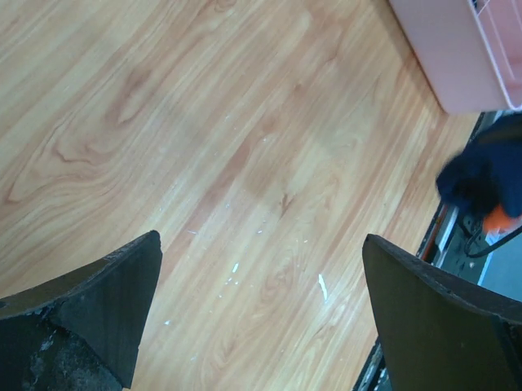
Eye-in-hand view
I need the approach-axis distance from the fingertips to the pink divided tray at (483, 41). ~10.8in
Test item: indicate whether the pink divided tray at (483, 41) is located left or right of the gripper. right
